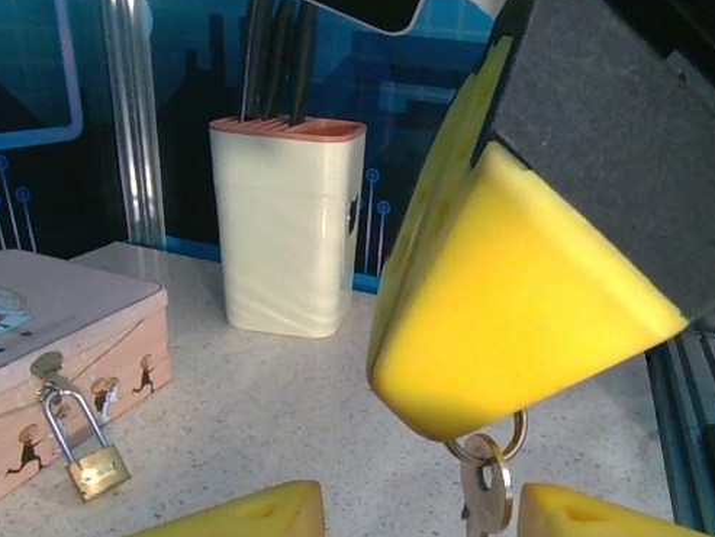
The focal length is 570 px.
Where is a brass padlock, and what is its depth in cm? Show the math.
Position in the image: (100, 470)
Endpoints: (37, 361), (108, 489)
Size in pixels = √((108 − 37)² + (489 − 361)²) = 146 px
Real size ≈ 9.2 cm
Distance from the camera = focal length × real size ÷ size in pixels = 570 × 9.2 ÷ 146 = 35.9 cm
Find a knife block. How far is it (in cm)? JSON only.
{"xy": [287, 180], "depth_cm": 50.9}
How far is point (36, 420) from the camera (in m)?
0.362
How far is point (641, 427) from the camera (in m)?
0.489
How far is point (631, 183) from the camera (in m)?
0.075
